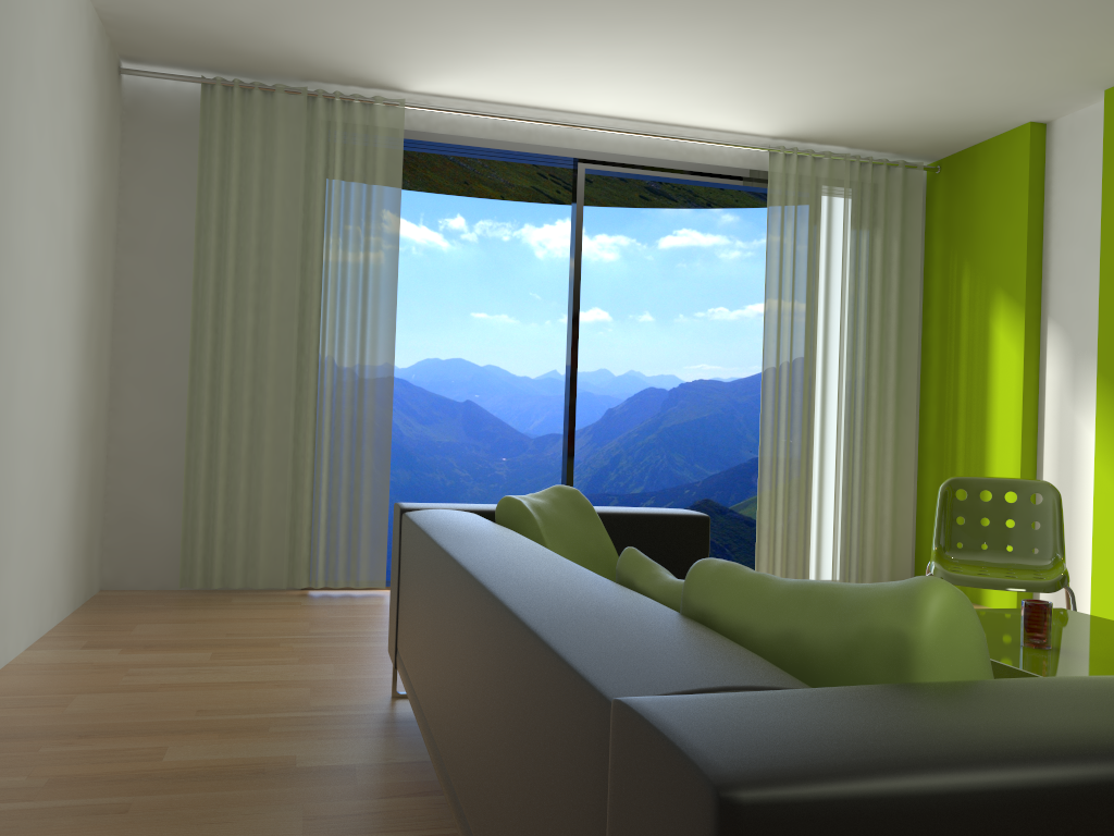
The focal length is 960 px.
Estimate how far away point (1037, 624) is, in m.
2.532
